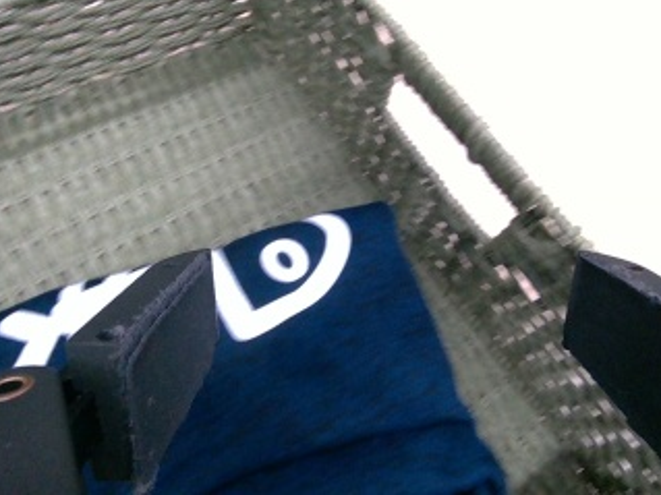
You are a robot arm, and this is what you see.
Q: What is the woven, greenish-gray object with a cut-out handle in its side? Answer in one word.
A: Basket
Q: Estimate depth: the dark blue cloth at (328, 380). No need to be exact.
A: Approx. 23 cm.
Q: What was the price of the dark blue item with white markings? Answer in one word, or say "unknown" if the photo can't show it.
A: Unknown
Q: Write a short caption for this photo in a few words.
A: Navy fabric in a woven basket
